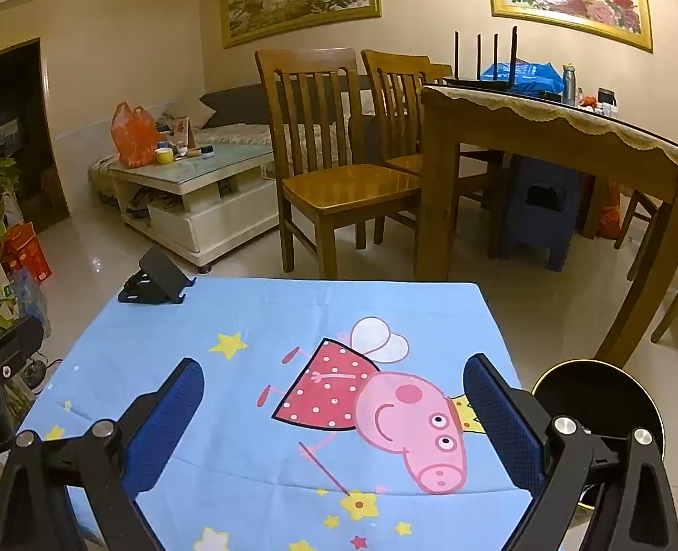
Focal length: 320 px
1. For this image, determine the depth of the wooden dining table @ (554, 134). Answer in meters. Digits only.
0.591
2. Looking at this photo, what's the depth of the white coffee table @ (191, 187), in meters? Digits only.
1.222
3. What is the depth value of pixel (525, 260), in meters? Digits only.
1.411
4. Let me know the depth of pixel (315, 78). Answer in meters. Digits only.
1.068
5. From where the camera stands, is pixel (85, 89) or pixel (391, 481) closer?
pixel (391, 481)
